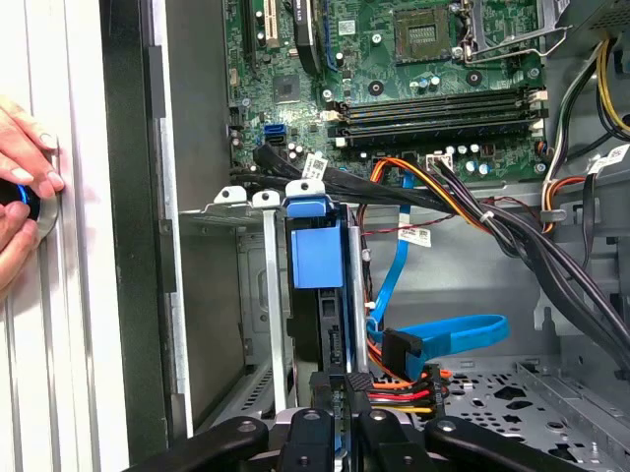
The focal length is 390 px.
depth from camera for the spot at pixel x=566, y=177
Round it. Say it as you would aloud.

eleven inches

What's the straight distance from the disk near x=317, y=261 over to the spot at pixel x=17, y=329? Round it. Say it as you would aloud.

fourteen inches

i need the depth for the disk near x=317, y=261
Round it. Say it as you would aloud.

seven inches

